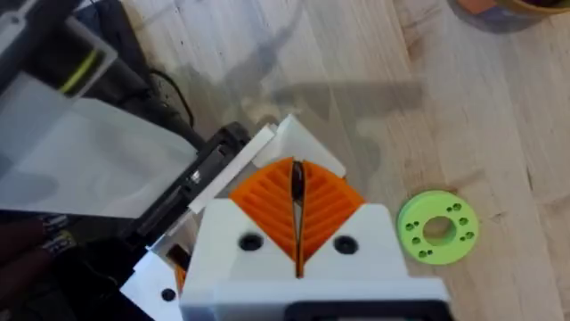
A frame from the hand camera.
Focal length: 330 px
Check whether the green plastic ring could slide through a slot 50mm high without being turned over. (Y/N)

Y.

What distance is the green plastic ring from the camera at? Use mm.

383mm.

